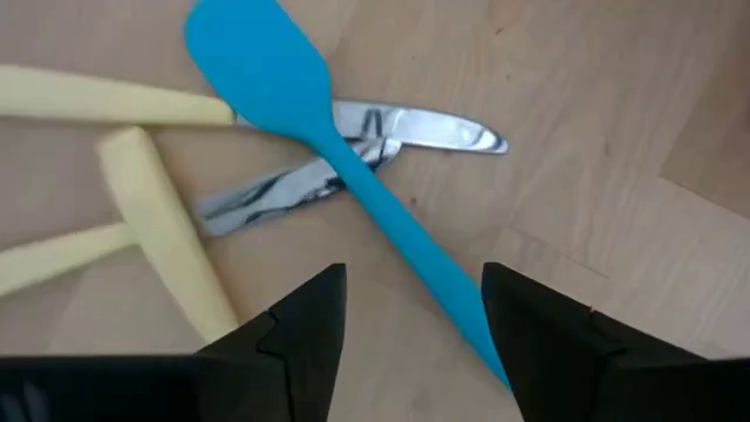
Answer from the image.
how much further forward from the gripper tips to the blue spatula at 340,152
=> Roughly 52 mm ahead of the tips.
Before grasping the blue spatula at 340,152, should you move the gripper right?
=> no
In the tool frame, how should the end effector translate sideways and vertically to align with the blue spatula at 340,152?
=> It's 25 mm to the left and 26 mm up in the gripper's frame.
